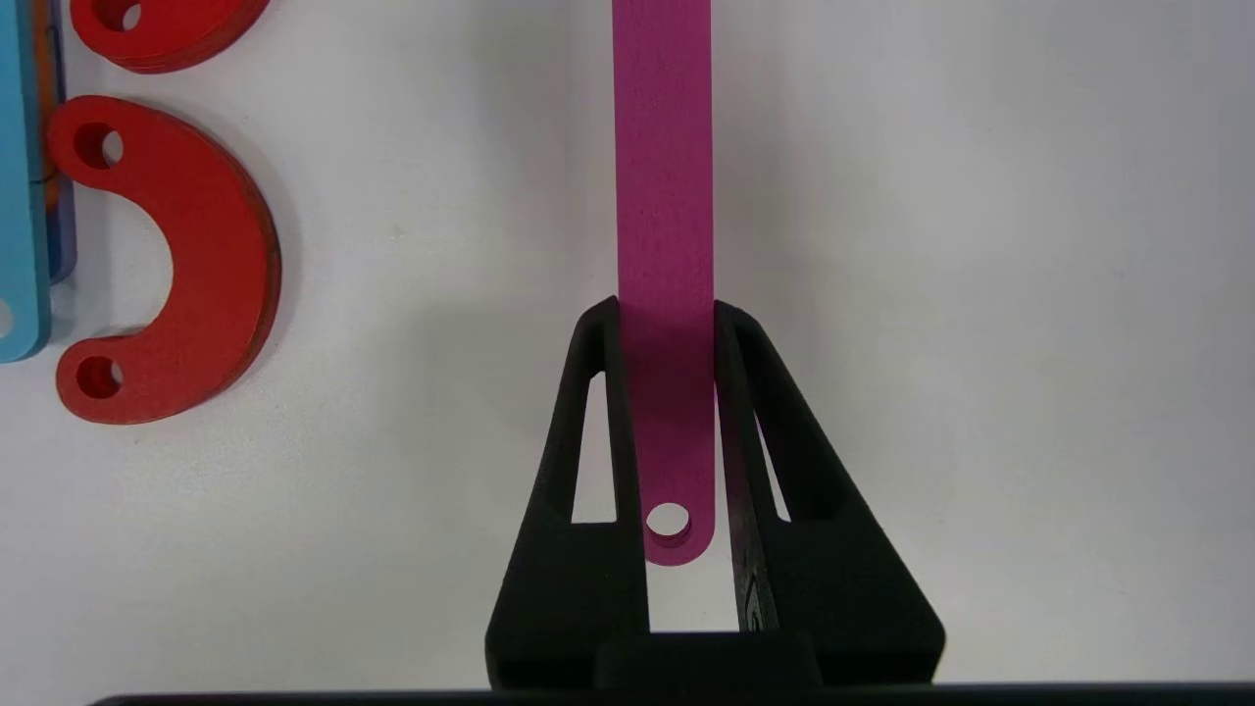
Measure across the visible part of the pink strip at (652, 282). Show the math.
True span ≈ 1.7 cm
Endpoints: (619, 283), (713, 281)
Span in pixels = √((713 - 619)² + (283 - 281)²) = 94 px
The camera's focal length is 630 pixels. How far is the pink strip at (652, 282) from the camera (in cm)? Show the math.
Depth = focal length × true span / span in pixels = 630 × 1.7 / 94 = 11.4 cm
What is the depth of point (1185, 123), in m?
0.151
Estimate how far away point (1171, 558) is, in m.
0.162
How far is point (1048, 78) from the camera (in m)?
0.149
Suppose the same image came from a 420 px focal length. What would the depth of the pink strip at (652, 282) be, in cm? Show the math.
Depth = focal length × true span / span in pixels = 420 × 1.7 / 94 = 7.6 cm
